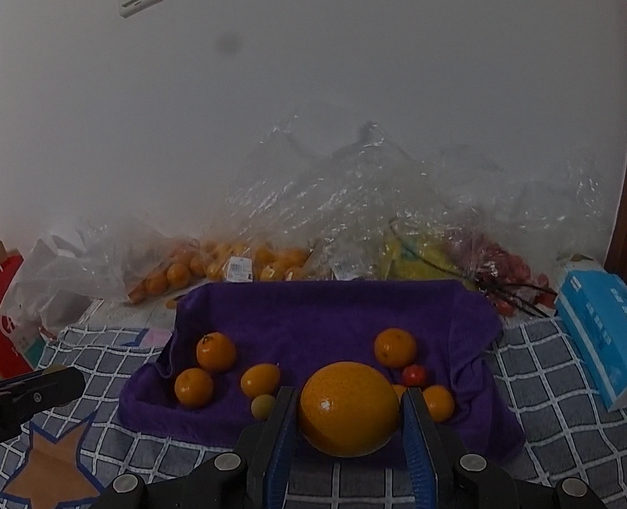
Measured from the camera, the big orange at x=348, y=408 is 9.9 centimetres away.
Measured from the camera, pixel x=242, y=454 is 7.8 centimetres away.
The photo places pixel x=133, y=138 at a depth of 52.2 centimetres.
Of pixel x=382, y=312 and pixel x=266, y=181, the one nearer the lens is pixel x=382, y=312.
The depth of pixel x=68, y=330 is 45.4 centimetres.
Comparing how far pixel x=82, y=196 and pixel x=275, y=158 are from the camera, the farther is pixel x=82, y=196.
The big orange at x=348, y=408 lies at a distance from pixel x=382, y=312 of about 30.4 centimetres.
